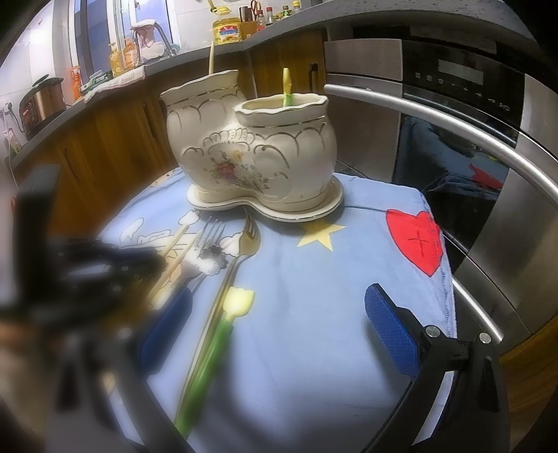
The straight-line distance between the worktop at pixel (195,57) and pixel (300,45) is 41.8 centimetres.
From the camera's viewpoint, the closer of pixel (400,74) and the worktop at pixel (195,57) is pixel (400,74).
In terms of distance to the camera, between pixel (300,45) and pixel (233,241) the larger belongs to pixel (300,45).
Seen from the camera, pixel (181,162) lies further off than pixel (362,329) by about 6.5 centimetres.
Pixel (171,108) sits 16.4 centimetres from the camera.
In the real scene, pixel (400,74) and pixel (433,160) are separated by 16.7 centimetres, point to point.
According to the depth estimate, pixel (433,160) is 30.2 centimetres from the camera.
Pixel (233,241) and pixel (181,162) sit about 9.9 centimetres from each other.
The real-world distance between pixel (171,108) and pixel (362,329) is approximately 24.9 centimetres.
